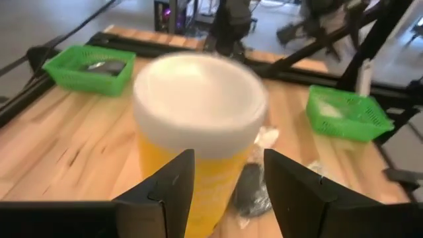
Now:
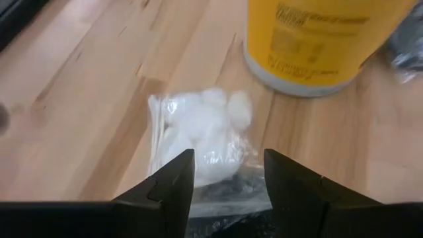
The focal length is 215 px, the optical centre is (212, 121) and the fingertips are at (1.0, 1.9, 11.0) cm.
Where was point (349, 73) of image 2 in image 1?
[208, 232]
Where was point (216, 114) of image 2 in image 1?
out of view
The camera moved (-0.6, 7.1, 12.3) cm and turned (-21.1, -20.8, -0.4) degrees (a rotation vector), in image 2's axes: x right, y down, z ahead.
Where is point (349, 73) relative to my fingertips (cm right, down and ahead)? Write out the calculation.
Match in image 1: (208, 232)
Lens distortion: small
With the camera's turn undone = (208, 232) rotated by (21.1, 20.8, 0.4) degrees = (285, 147)
Shift in y = 147 - 73 = 74 px
Pixels from centre = 147 - 121 = 26 px
Depth = (focal length * move down - pixels from centre * move ahead) / shift = (215 * 7.1 - 26 * 12.3) / 74 = (1526.5 - 319.8) / 74 = 1206.7 / 74 = 16.3 cm
Right of the camera: about 10.5 cm
Down from the camera: about -3.7 cm
Offset = (right, down, depth) - fingertips = (10.5, -3.7, 16.3) - (1.0, 1.9, 11.0) = (9.5, -5.6, 5.3) cm
Is that point where the fingertips would close? no
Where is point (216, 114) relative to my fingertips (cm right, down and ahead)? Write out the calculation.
Match in image 1: out of view, so can't triangulate
Estimated depth: about 16.2 cm
Right of the camera = (x - centre x) * depth / focal length = (216 - 212) * 16.2 / 215 = 0.3 cm
Down from the camera = (y - centre y) * depth / focal length = (114 - 121) * 16.2 / 215 = -0.5 cm
Offset = (right, down, depth) - fingertips = (0.3, -0.5, 16.2) - (1.0, 1.9, 11.0) = (-0.7, -2.4, 5.2) cm
Is that point where the fingertips would close? no
